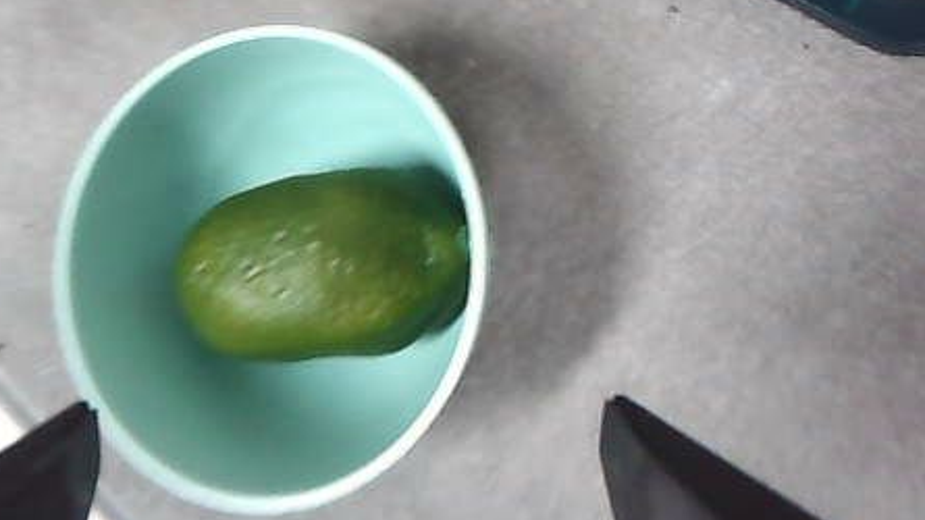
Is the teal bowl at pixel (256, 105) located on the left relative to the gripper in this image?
Yes.

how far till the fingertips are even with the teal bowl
16.0 cm.

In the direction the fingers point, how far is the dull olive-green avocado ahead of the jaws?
10.6 cm.

